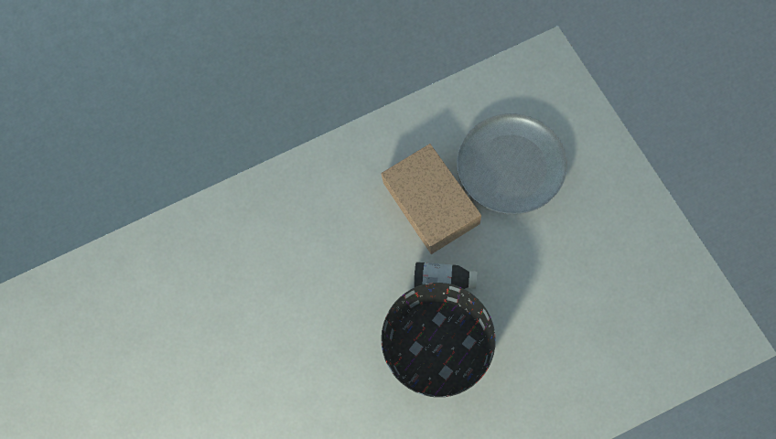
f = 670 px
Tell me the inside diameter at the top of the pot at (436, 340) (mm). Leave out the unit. 179
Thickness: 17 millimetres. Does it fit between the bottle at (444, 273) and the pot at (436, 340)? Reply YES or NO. NO.
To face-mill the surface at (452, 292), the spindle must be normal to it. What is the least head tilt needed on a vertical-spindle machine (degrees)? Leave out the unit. 86
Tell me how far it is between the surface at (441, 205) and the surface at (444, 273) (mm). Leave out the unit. 124
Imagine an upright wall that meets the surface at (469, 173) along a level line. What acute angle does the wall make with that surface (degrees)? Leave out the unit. 71
